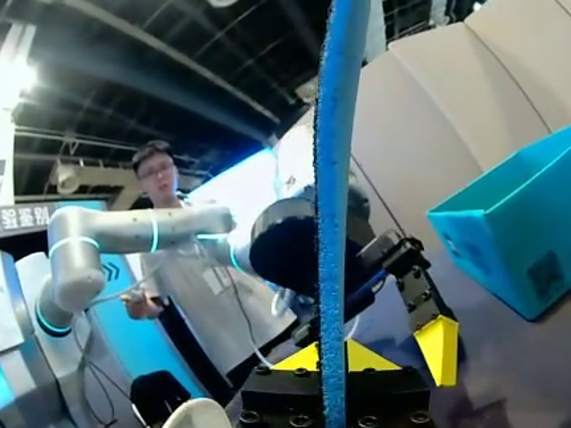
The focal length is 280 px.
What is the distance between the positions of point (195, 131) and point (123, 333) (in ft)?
15.82

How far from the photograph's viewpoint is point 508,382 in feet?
0.51

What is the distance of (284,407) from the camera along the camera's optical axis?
6.7 cm

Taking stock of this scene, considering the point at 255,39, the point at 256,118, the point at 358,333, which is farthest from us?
the point at 256,118

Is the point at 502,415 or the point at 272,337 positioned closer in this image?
the point at 502,415

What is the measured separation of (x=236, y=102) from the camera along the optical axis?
5750mm

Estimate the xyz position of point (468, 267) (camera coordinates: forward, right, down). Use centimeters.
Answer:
(40.4, 31.5, 8.9)

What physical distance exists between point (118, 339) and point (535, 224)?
8.951ft

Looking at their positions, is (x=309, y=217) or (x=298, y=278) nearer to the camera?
(x=309, y=217)

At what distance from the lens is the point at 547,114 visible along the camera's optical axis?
1.24m

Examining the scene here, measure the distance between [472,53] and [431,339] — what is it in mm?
2186

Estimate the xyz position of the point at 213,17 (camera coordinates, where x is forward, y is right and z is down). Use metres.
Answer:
(3.573, -1.296, -3.122)

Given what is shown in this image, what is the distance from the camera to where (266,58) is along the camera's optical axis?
4941 millimetres

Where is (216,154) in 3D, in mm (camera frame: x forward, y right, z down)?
(6640, -1719, -1463)

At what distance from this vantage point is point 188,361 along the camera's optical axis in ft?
8.14

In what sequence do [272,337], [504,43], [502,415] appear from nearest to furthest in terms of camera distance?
1. [502,415]
2. [272,337]
3. [504,43]

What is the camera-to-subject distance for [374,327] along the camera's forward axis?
21.09 inches

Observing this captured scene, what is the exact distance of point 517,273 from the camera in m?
0.21

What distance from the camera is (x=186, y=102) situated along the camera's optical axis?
16.517 ft

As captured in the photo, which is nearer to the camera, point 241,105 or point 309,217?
point 309,217

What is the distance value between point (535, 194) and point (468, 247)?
0.517 feet

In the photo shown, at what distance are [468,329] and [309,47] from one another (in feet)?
19.35

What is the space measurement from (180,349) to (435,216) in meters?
2.82
